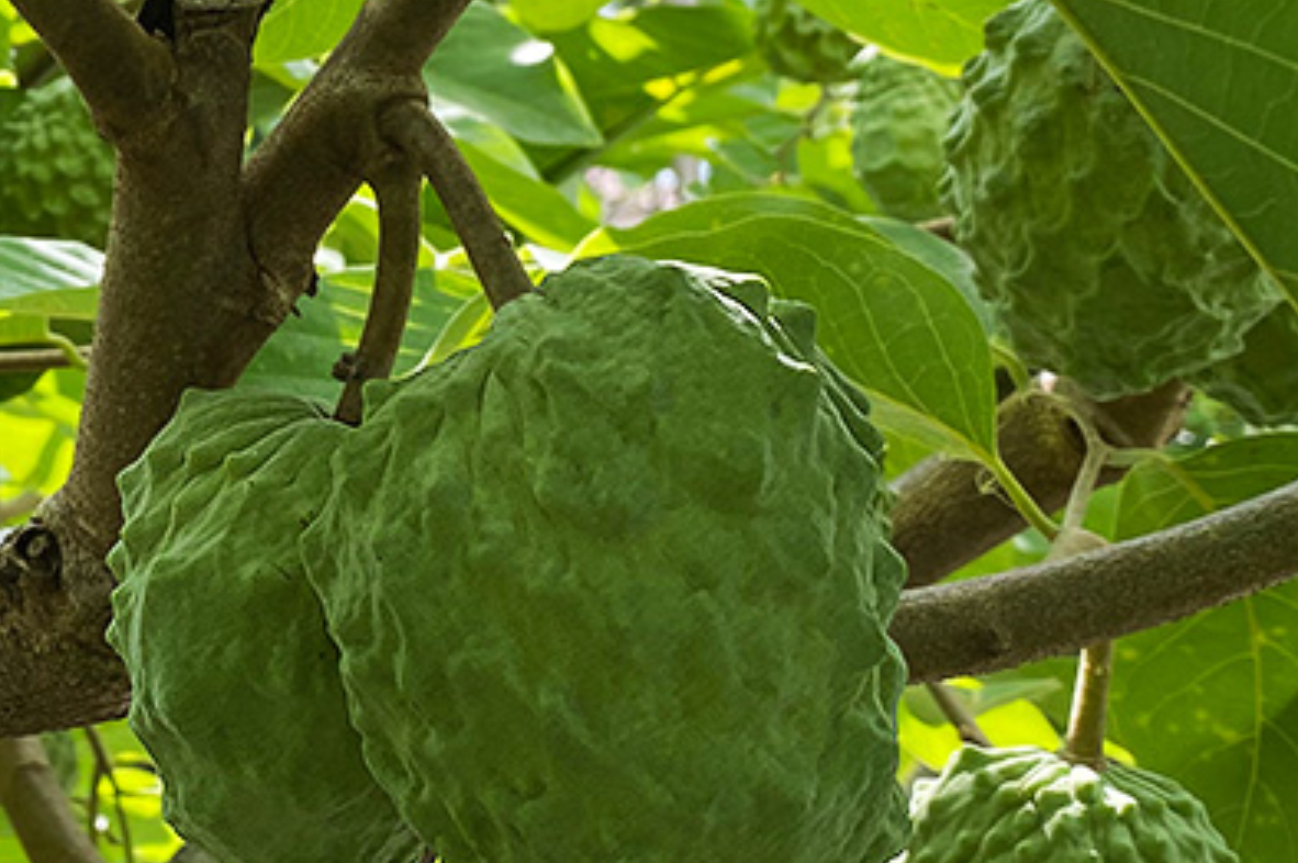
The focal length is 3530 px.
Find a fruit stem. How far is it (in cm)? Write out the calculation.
Position in the image: (387, 288)
Opposite edges: (354, 423), (413, 166)
Size in pixels = sqrt((413 - 354)**2 + (423 - 166)**2) = 264 px
True size ~ 3.9 cm
Depth = focal length * true size / size in pixels = 3530 * 3.9 / 264 = 52.1 cm
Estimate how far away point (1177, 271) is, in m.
0.650
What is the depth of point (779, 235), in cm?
68.6
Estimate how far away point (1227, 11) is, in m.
0.454
